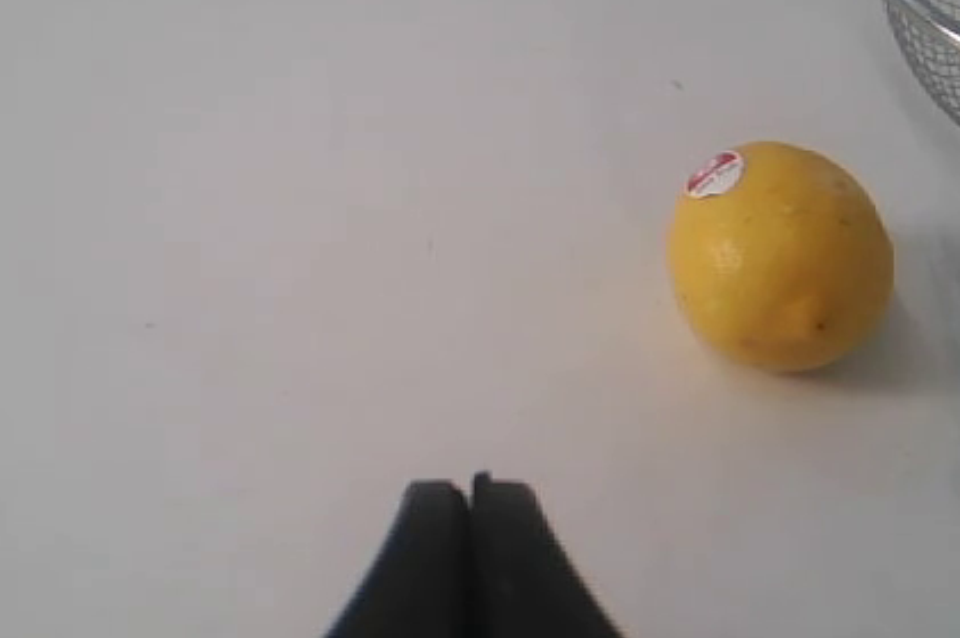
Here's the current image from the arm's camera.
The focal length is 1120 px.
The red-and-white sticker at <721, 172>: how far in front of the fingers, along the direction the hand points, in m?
0.176 metres
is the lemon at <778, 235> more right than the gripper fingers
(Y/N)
Y
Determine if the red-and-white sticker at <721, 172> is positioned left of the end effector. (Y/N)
N
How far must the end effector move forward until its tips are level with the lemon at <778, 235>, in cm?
15.2 centimetres
